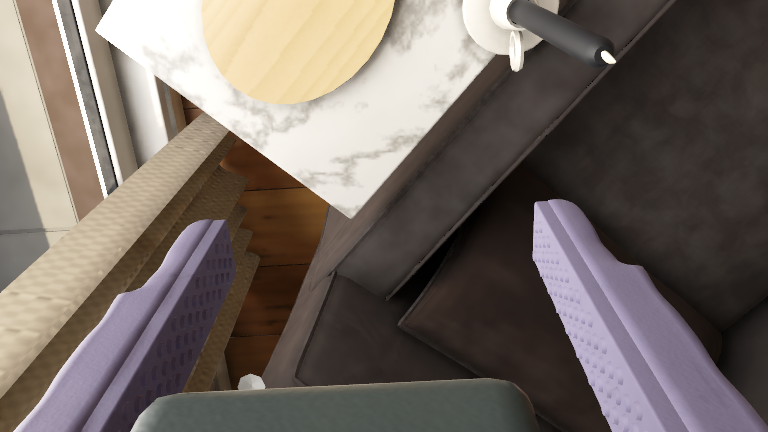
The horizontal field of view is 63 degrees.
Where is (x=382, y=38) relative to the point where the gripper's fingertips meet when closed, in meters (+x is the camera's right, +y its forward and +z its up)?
(-0.001, 0.442, 0.180)

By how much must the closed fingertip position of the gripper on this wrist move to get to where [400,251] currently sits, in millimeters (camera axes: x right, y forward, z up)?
(20, 572, -36)

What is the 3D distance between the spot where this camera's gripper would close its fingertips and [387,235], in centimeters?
56.4

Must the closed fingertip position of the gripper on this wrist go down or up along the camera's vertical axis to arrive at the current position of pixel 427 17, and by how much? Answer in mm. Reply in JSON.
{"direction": "up", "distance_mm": 198}

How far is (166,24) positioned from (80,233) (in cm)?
27.0

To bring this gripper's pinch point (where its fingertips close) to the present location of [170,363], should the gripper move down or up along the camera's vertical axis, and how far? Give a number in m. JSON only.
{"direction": "down", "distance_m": 0.023}

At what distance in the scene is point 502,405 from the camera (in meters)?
0.05

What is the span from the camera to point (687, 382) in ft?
0.31

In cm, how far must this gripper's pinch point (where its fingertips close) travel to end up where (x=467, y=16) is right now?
47.5

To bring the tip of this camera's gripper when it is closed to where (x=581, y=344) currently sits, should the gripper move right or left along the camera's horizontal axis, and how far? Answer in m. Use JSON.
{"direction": "right", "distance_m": 0.040}

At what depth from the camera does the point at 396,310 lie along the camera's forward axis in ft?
2.52

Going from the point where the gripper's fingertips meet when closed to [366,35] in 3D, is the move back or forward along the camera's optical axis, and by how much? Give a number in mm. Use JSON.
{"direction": "forward", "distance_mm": 430}

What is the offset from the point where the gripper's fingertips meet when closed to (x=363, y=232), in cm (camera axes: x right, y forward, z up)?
(-2.3, 56.7, -1.3)

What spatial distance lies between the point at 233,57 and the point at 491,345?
44.0 centimetres

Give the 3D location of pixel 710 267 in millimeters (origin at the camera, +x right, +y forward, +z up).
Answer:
(487, 930, -77)

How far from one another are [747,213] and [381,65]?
0.61 metres

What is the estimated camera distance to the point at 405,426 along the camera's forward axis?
0.04 metres

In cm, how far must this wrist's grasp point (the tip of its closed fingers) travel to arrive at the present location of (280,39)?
47.6

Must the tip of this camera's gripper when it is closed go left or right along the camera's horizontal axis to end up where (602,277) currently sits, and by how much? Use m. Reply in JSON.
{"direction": "right", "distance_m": 0.044}

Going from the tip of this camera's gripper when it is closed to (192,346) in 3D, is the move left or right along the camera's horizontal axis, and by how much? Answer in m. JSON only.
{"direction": "left", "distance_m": 0.041}
